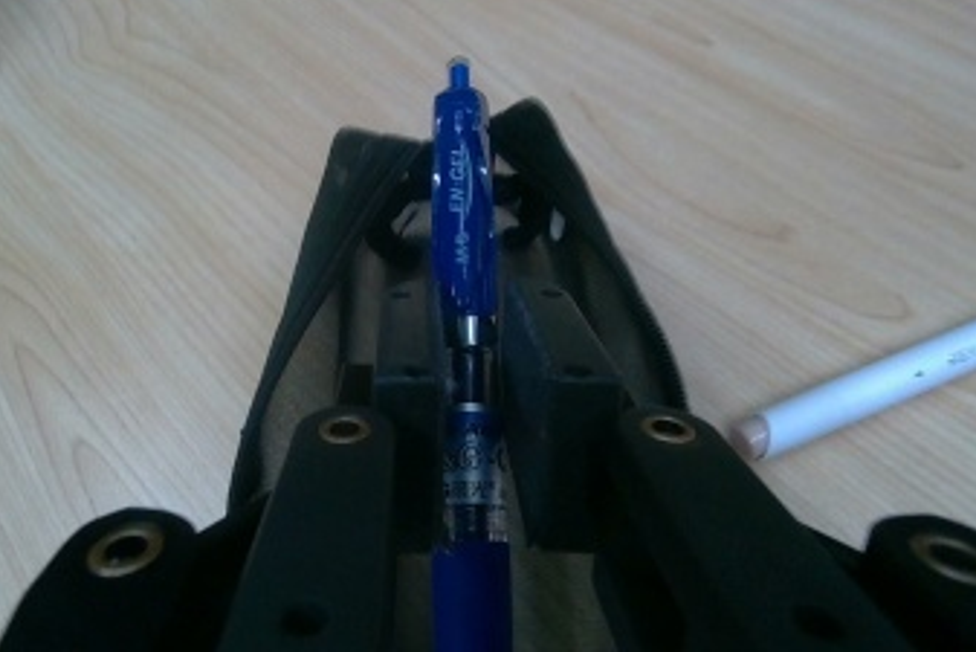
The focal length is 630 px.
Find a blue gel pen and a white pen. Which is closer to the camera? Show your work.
Blue gel pen: at (461, 247), depth ~ 10.6 cm
White pen: at (881, 378), depth ~ 17.7 cm
Depths: 10.6 < 17.7
Closer to the camera: blue gel pen
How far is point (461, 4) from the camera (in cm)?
28.8
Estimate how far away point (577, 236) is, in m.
0.157
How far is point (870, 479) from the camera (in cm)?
17.6
